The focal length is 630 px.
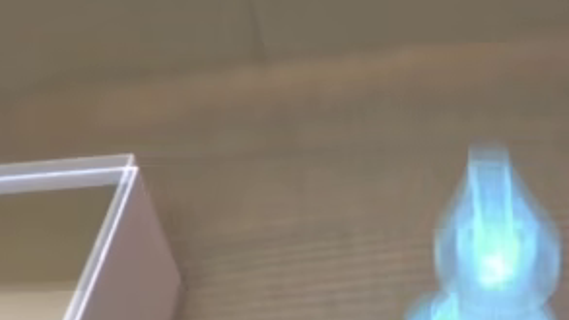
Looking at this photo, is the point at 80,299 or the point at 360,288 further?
the point at 360,288

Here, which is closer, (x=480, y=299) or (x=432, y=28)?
(x=480, y=299)

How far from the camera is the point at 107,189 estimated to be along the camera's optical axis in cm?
38.0

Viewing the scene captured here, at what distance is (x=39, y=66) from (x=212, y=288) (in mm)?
391

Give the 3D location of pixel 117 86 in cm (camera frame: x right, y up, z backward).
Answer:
(-18.3, 8.1, -68.0)

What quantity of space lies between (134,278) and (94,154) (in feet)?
0.856

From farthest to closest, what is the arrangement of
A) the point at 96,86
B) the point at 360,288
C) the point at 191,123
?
1. the point at 96,86
2. the point at 191,123
3. the point at 360,288

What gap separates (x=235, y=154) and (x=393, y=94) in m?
0.155

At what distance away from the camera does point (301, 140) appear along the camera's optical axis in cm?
53.9

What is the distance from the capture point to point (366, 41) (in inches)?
25.11

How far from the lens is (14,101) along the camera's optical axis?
0.690 metres

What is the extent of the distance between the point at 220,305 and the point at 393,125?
0.223 metres

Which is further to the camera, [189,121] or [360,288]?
[189,121]

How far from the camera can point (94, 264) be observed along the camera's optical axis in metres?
0.301

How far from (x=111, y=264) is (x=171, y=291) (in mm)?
93

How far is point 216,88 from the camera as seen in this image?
2.099 feet

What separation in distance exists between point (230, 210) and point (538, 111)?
263 millimetres

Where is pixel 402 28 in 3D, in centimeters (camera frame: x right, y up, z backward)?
(11.7, 13.1, -62.6)

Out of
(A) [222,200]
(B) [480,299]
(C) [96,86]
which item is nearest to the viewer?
(B) [480,299]

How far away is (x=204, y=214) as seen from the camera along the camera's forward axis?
48.2 cm

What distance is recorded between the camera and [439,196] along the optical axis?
456 millimetres

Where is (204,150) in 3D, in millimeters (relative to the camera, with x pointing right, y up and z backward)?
(-70, 9, -551)

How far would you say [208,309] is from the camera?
406 mm
